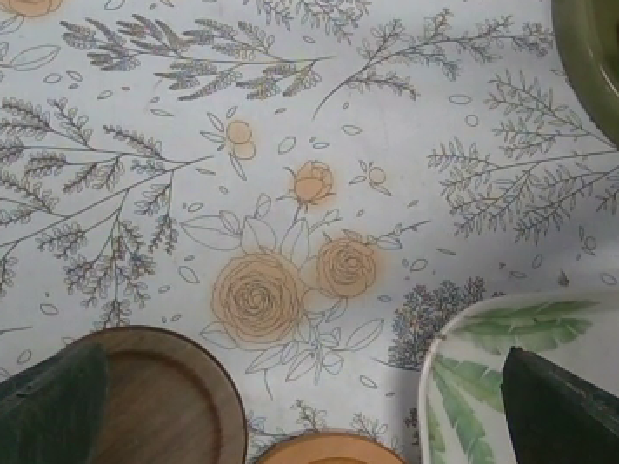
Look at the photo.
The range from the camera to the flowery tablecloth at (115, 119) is 0.287 metres.
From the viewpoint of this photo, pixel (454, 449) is 0.290 metres away.
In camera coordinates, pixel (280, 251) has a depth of 0.293 metres.
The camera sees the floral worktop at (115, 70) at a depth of 0.290 metres.
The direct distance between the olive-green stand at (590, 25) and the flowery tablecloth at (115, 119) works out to 0.223 metres.
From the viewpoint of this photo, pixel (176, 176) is 0.288 metres away.
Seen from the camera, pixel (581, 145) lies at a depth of 0.334 metres.
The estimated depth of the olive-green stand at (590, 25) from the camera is 0.327 metres.
